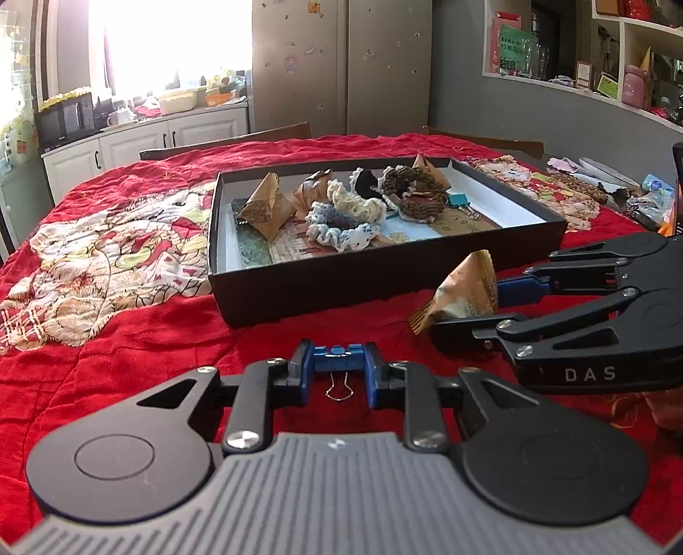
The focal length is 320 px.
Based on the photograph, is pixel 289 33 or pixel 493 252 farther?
pixel 289 33

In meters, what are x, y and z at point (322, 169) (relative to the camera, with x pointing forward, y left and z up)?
(0.377, 0.020, 0.126)

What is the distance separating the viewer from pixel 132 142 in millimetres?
1422

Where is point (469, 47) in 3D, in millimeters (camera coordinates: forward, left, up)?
(1161, -638, 1087)

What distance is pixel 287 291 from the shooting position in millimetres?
193

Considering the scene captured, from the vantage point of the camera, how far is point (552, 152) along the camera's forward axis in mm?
938

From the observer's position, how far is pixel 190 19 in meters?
1.456

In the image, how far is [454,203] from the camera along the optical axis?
0.346 meters

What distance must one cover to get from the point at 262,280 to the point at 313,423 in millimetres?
87

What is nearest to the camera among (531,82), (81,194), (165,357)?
(165,357)

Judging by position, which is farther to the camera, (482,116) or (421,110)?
(421,110)

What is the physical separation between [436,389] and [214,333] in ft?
0.501

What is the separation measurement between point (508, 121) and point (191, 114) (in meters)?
1.606

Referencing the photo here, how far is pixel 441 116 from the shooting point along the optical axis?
1.511 meters

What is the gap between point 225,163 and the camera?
0.495 metres

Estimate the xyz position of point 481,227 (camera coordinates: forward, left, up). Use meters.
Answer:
(0.310, -0.151, 0.047)

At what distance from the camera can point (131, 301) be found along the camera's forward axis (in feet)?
0.692

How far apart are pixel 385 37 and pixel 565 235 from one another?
1.438 metres

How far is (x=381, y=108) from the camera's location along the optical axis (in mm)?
1438

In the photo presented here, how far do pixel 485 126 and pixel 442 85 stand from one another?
14.98 inches

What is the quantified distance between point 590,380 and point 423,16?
5.889 feet

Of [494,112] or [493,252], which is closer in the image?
[493,252]

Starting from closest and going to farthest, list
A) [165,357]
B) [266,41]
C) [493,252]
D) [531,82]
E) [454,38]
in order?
[165,357] < [493,252] < [531,82] < [266,41] < [454,38]
